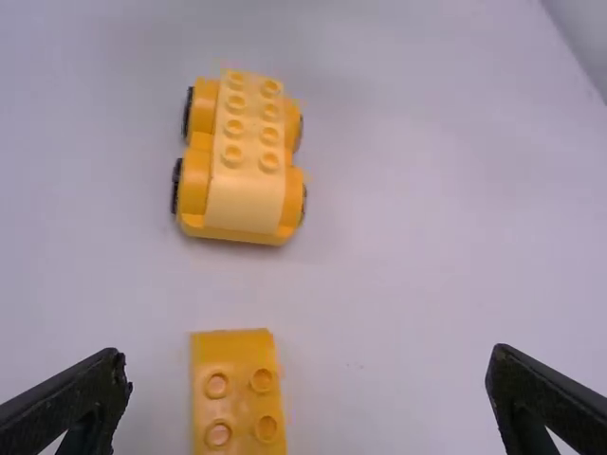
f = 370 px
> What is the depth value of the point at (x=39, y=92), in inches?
Its depth is about 7.4 in.
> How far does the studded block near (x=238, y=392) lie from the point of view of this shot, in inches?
Estimated at 5.2 in.
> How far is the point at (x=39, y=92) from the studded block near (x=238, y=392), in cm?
~18.0 cm
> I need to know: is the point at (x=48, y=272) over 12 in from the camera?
No
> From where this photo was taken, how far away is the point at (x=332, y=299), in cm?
That's 18.8 cm.
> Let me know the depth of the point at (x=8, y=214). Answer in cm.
Close to 15.6 cm.
